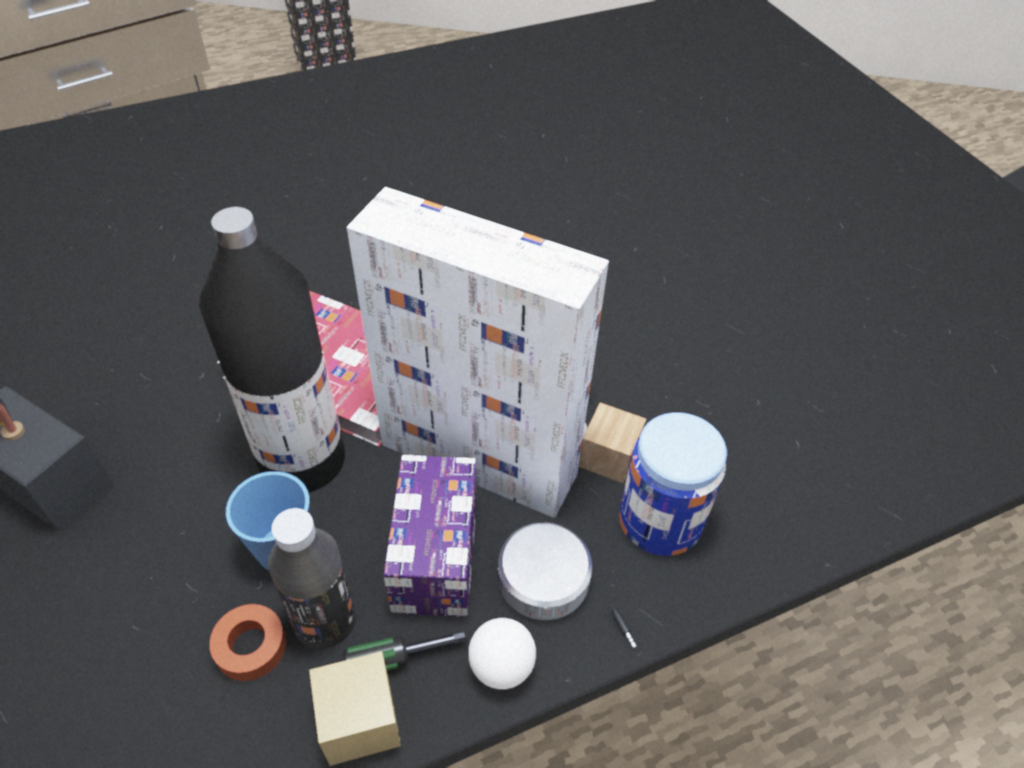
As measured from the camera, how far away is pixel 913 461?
0.882 meters

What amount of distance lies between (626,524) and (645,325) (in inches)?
11.43

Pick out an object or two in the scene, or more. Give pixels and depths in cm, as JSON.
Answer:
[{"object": "box", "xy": [478, 343], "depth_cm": 68.5}]

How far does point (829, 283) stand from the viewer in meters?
1.056

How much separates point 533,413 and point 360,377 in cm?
26.1

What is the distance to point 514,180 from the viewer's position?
1.178m

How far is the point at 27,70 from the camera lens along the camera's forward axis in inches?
67.71

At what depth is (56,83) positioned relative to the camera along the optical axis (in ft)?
5.801

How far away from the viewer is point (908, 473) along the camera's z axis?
0.872m

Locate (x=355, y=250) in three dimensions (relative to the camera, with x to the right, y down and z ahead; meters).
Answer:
(-0.125, -0.107, 0.672)

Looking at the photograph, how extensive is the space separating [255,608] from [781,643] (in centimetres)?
118.9

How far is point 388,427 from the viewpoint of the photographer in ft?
2.779

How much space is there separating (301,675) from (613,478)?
351 millimetres

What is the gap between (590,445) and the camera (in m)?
0.833

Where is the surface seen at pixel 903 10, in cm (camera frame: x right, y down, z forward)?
(130.5, -124.5, 279.5)

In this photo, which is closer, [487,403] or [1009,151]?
[487,403]

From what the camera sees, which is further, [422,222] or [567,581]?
[567,581]

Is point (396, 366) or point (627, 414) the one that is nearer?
point (396, 366)
